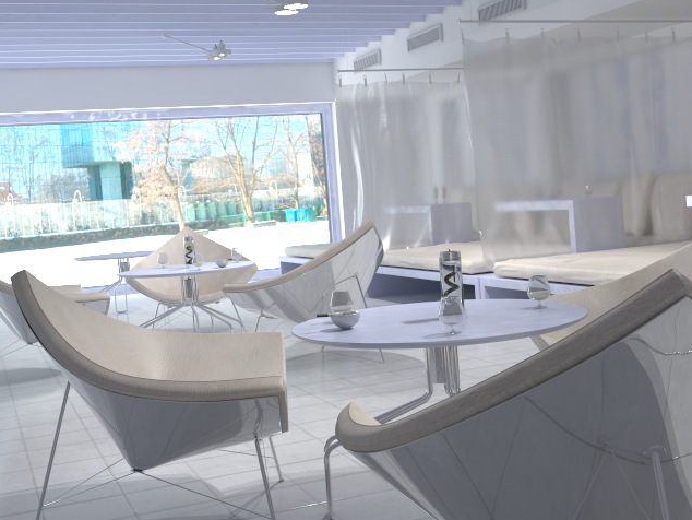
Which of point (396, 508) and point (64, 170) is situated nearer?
point (396, 508)

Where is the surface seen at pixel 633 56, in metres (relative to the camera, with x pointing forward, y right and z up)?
(6.73, 2.03, 1.43)

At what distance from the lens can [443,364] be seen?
2.70 metres

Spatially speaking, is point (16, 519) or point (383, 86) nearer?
point (16, 519)

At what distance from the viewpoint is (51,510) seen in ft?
9.93

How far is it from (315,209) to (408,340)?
10.8m

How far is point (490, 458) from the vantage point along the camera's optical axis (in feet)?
4.97

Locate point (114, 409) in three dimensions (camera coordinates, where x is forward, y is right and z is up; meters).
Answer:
(2.41, -0.57, -0.37)

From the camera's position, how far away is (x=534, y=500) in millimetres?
1554

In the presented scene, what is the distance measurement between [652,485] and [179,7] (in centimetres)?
689

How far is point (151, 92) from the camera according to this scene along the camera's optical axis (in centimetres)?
1048

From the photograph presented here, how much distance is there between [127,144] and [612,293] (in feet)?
31.1

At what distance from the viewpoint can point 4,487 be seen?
10.9 ft

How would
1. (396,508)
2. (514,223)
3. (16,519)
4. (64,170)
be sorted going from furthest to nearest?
(64,170) → (514,223) → (16,519) → (396,508)

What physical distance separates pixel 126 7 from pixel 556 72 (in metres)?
3.42

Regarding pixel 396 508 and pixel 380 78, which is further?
pixel 380 78

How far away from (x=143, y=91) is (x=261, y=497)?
8.12 m

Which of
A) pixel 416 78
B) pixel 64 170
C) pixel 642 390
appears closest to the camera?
pixel 642 390

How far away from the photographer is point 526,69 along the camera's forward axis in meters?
6.43

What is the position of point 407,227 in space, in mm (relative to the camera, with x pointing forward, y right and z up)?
(8587, 549, 288)

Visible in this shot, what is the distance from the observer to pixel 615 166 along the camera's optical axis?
6.71 m

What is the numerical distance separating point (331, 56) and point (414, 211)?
2.99 m

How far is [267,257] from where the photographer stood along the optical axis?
42.2 feet
